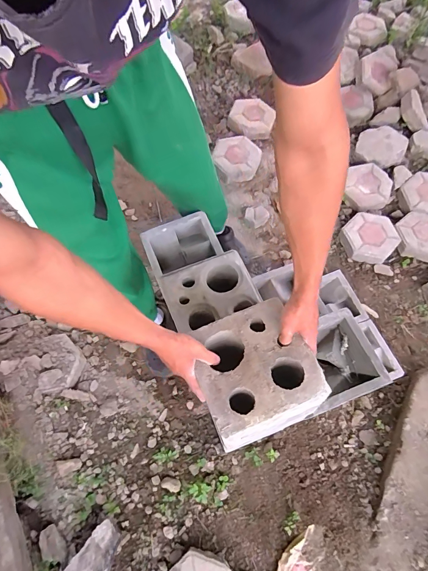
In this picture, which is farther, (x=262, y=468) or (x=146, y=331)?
(x=262, y=468)

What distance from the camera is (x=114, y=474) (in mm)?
981

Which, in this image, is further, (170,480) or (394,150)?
(394,150)

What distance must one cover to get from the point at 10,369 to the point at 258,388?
851 millimetres

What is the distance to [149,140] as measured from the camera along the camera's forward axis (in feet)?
2.15

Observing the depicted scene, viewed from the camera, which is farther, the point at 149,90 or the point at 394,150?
the point at 394,150

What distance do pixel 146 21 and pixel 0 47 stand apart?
105 mm

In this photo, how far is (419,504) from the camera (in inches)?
33.92

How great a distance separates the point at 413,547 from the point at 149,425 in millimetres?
781

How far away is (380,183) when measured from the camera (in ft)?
4.63

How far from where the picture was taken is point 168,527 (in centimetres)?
91.6

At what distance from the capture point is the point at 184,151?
731 millimetres

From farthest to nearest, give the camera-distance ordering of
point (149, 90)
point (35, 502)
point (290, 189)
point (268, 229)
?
1. point (268, 229)
2. point (35, 502)
3. point (149, 90)
4. point (290, 189)

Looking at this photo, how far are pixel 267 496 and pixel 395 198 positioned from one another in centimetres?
122.2

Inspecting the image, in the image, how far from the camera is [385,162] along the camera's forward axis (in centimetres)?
147.8

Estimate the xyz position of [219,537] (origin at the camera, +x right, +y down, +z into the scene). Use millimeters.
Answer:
(15, 713, 910)

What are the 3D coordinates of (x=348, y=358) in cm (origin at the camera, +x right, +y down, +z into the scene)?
(32.0, 17.6, 80.2)

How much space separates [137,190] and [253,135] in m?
0.55

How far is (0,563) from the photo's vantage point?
0.68 meters

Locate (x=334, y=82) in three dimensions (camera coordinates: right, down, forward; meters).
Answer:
(0.108, -0.180, 0.321)

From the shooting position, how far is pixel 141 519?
0.93m

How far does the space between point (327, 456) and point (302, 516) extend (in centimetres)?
18.8

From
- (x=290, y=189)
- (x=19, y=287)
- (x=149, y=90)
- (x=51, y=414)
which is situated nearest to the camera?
(x=19, y=287)
